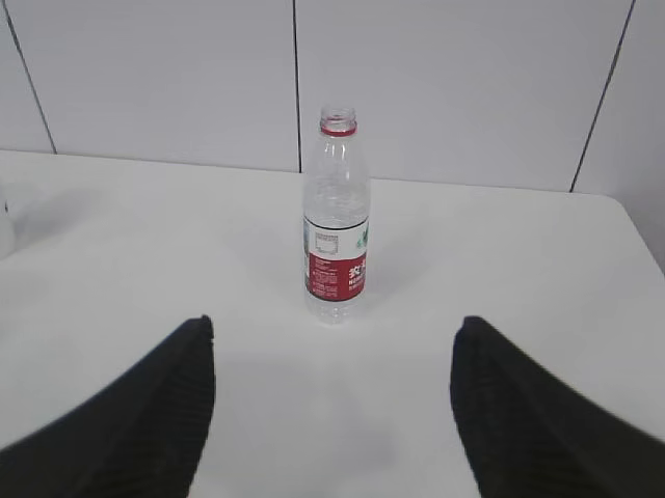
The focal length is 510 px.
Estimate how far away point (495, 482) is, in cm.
9.5
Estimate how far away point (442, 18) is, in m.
0.617
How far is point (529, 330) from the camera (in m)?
0.525
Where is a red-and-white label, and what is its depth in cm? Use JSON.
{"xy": [336, 251], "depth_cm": 47.0}
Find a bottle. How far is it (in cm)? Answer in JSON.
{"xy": [336, 199], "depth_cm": 44.6}
